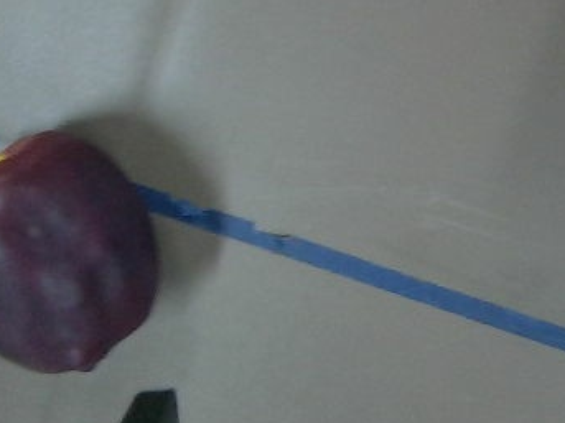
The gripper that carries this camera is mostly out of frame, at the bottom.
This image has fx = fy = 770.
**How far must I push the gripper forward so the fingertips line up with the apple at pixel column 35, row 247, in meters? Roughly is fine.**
0.10

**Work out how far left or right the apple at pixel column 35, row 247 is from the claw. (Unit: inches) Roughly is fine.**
5 to the left

